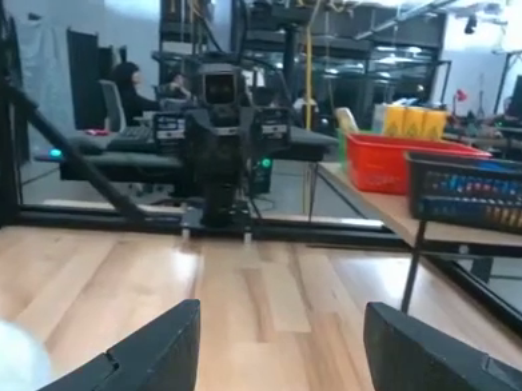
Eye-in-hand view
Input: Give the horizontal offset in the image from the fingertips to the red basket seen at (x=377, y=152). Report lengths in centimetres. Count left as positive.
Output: -13.5
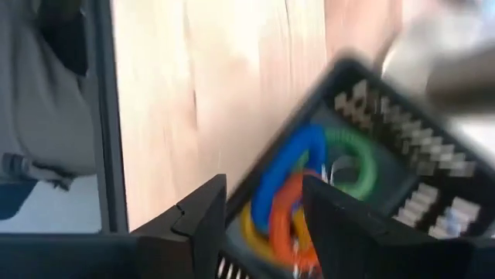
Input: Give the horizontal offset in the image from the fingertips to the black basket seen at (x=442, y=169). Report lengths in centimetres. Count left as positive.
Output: -10.3
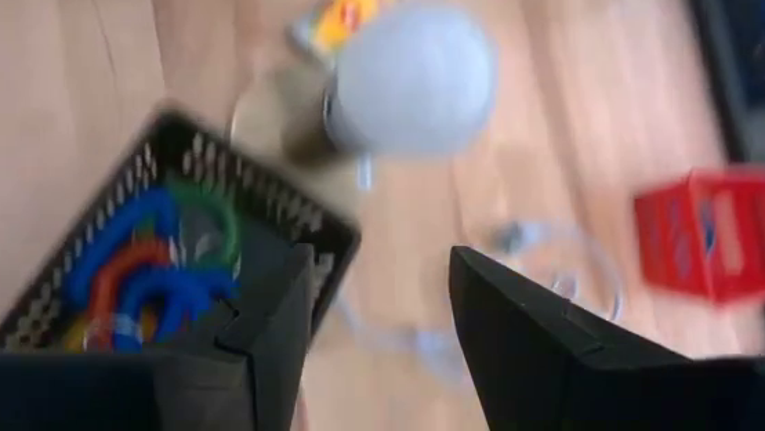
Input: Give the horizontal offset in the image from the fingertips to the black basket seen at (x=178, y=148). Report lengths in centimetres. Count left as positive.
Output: 9.3
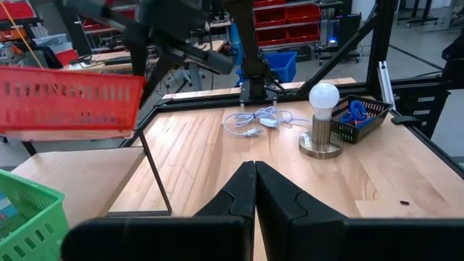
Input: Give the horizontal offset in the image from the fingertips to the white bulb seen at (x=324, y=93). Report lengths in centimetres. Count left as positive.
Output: -17.0
